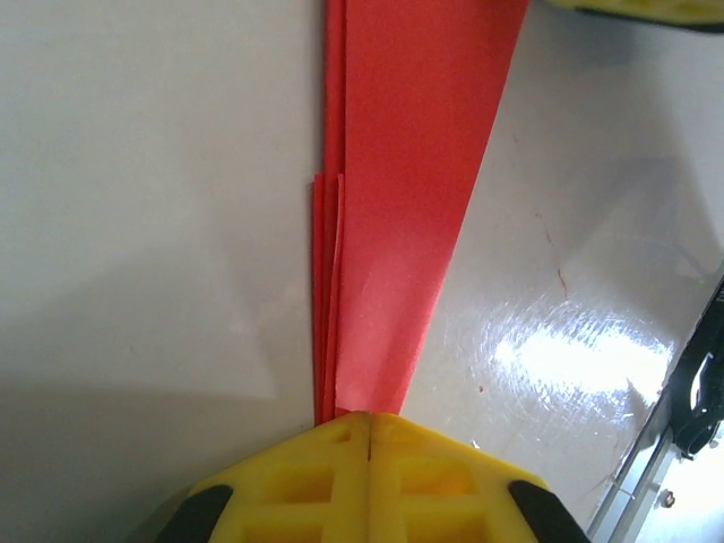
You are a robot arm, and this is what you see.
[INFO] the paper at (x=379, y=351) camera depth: 93 millimetres
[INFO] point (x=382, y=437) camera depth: 79 millimetres
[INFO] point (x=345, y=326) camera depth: 86 millimetres
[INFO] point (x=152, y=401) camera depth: 66 millimetres
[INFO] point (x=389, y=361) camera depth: 95 millimetres
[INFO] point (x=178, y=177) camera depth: 64 millimetres
